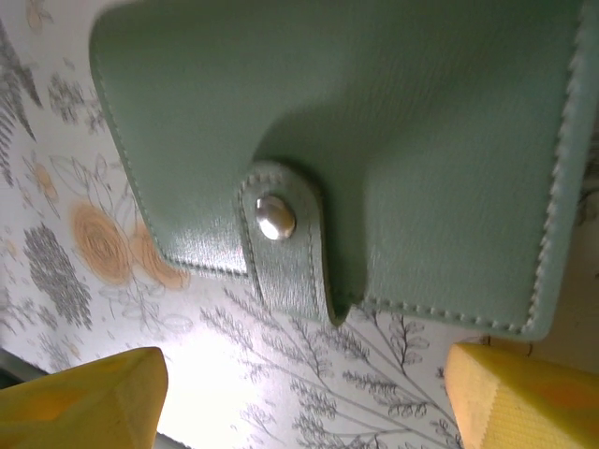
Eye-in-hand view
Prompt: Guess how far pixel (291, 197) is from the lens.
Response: 0.074 metres

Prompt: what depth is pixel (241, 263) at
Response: 0.093 metres

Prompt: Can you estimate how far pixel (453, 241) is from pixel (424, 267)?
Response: 0.008 metres

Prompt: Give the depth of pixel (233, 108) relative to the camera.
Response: 0.076 metres

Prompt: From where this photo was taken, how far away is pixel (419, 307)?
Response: 0.079 metres

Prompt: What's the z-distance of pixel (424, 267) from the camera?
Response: 0.073 metres

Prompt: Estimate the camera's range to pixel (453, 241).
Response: 0.068 metres

